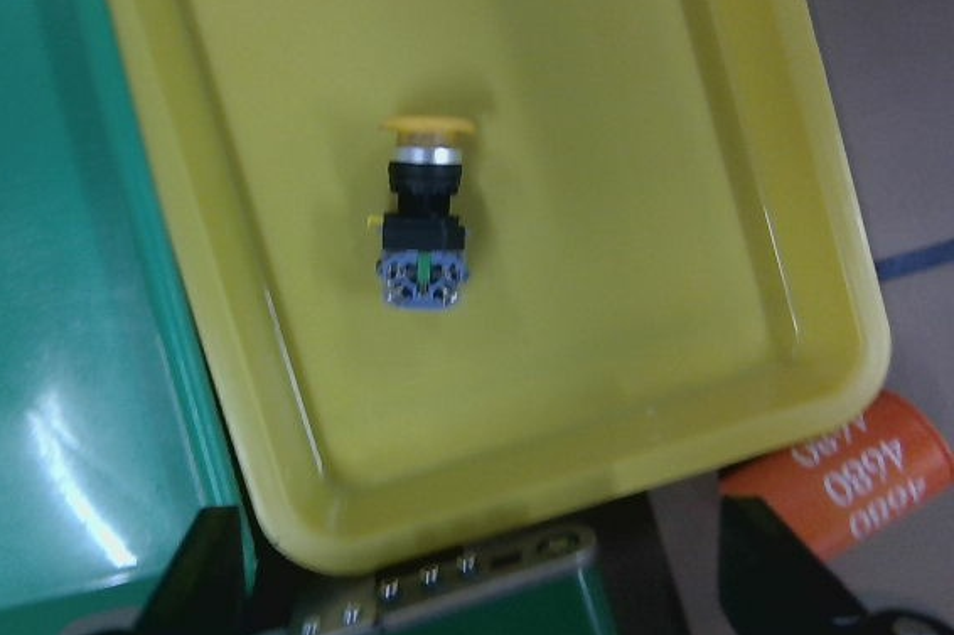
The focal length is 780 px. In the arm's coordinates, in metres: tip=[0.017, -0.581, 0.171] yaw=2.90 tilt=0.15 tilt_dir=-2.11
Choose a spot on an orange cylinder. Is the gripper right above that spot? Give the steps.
Orange cylinder: pixel (850, 480)
Spot straight below the gripper: (429, 386)
Offset right in the image ≈ 0.162 m
Offset up in the image ≈ -0.036 m
Image right, in the arm's axes = (cos(yaw), sin(yaw)) = (cos(2.90), sin(2.90)) = (-0.971, 0.239)
Image up, in the arm's axes = (-sin(yaw), cos(yaw)) = (-0.239, -0.971)
Move = offset right · image right + offset up · image up = 0.162 · (-0.971, 0.239) + (-0.036) · (-0.239, -0.971) = (-0.149, 0.074) m
Goal = tip + move = (0.017, -0.581) + (-0.149, 0.074) = (-0.132, -0.507) m
Distance to move = √((-0.149)² + 0.074²) = 0.166 m
Lined up (within 0.02 m)? 0.166 ≥ 0.02, so no
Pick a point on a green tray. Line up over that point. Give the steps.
Green tray: pixel (53, 450)
Spot straight below the gripper: (429, 386)
Offset right in the image ≈ -0.157 m
Offset up in the image ≈ -0.022 m
Image right, in the arm's axes = (cos(yaw), sin(yaw)) = (cos(2.90), sin(2.90)) = (-0.971, 0.239)
Image up, in the arm's axes = (-sin(yaw), cos(yaw)) = (-0.239, -0.971)
Move = offset right · image right + offset up · image up = -0.157 · (-0.971, 0.239) + (-0.022) · (-0.239, -0.971) = (0.158, -0.016) m
Goal = tip + move = (0.017, -0.581) + (0.158, -0.016) = (0.175, -0.597) m
Distance to move = √(0.158² + (-0.016)²) = 0.159 m
Lined up to begin with (within 0.02 m)? 0.159 ≥ 0.02, so no
